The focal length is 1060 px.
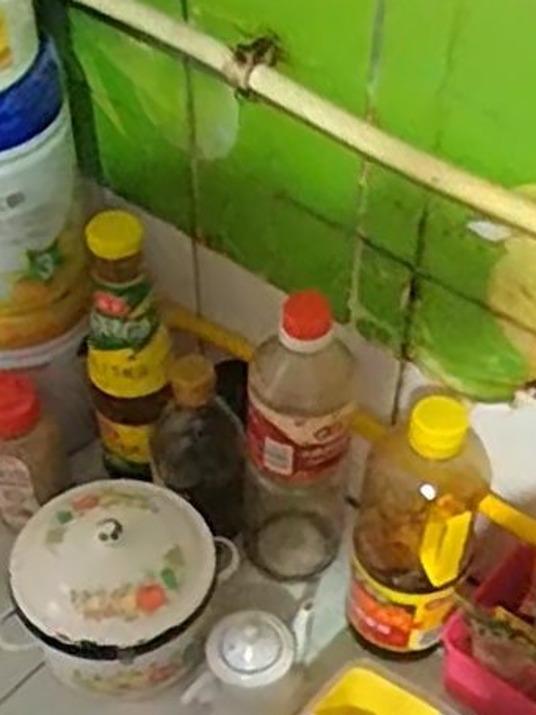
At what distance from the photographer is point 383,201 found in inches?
28.38

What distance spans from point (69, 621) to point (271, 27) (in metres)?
0.410

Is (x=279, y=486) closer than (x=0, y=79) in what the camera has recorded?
No

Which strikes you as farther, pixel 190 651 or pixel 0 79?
pixel 190 651

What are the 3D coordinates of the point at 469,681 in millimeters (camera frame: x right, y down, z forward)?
(145, 232, 738)

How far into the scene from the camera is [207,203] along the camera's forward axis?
828 mm

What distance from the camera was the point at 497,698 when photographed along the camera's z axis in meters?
0.718

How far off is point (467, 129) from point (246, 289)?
37.5 cm

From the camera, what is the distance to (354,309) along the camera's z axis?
31.05 inches

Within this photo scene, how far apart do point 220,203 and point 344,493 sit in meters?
0.237

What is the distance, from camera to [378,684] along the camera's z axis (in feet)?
2.408

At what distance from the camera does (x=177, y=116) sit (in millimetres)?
822

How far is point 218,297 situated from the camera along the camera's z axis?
3.183 ft

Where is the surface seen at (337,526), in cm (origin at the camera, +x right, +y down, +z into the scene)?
(5.6, 13.5, 84.3)

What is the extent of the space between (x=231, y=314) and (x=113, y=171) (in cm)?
19.2

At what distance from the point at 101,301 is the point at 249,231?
12.8 cm

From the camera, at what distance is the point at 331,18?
0.664 metres

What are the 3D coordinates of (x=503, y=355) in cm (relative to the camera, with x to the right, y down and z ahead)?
(15.3, 0.0, 70.1)

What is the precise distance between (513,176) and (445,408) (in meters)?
0.140

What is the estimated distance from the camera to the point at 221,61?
70.3cm
